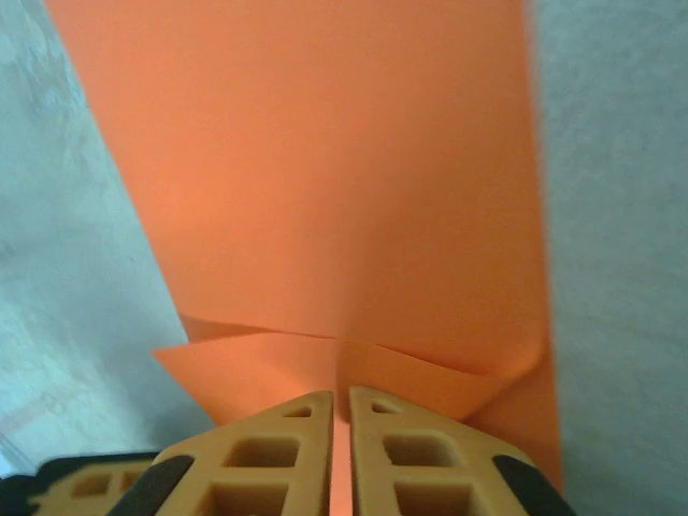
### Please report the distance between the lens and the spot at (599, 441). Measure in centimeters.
It's roughly 6.3 centimeters from the lens.

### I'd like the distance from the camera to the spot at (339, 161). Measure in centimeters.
The camera is 7.1 centimeters from the spot at (339, 161).

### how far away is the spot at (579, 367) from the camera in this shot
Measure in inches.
Roughly 2.4 inches from the viewpoint.

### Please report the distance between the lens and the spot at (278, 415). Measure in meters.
The spot at (278, 415) sits about 0.077 meters away.

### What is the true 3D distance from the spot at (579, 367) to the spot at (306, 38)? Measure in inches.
Just about 2.5 inches.

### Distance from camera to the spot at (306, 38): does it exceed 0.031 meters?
yes

